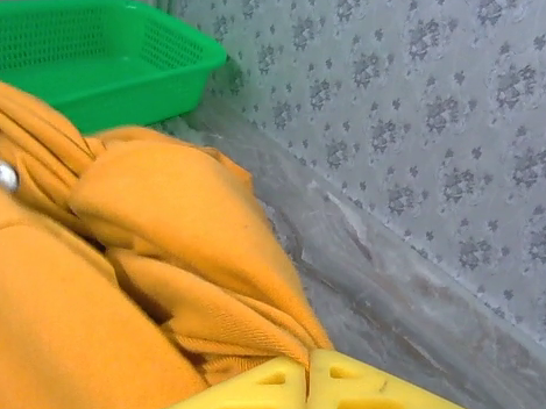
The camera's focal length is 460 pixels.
Give the depth of the spot at (533, 148) relative to the camera. Report lengths in meters. -> From the viewpoint of this photo, the spot at (533, 148) is 0.451 metres away.
Could you estimate how far the spot at (432, 56) is from the camera, in meters? -> In this image, the depth of the spot at (432, 56) is roughly 0.500 metres.
For this image, is the camera closer to the spot at (411, 216) or not, when compared with the spot at (446, 373)? True or false? -> false
Quick one: depth of the spot at (487, 156), in meters? -> From the viewpoint of this photo, the spot at (487, 156) is 0.489 metres away.
What depth does the camera see the spot at (456, 112) at, in meters? -> The spot at (456, 112) is at a depth of 0.499 metres.
camera to the spot at (342, 243) distance pls
Report lengths in meters. -> Looking through the camera, the spot at (342, 243) is about 0.554 metres away.
